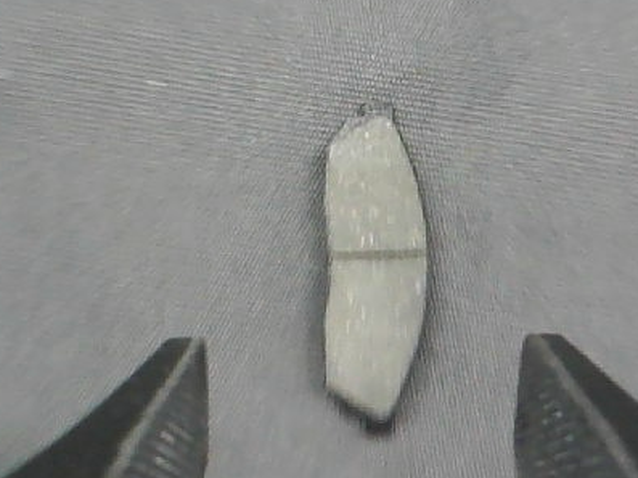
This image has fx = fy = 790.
- Estimate the real-world distance between point (84,81) and point (346,90). Measure in inches. Use a full sentence.
- A straight line from point (84,81) to point (346,90) would be 4 inches long.
- Which object has the greater depth, point (92,436) or point (359,354)? Use a full sentence.
- Between point (92,436) and point (359,354), the one lying at greater depth is point (359,354).
- How far away from the viewer does point (346,90) sit (inches)? Use a full sentence.
- The estimated depth of point (346,90) from the camera is 12 inches.
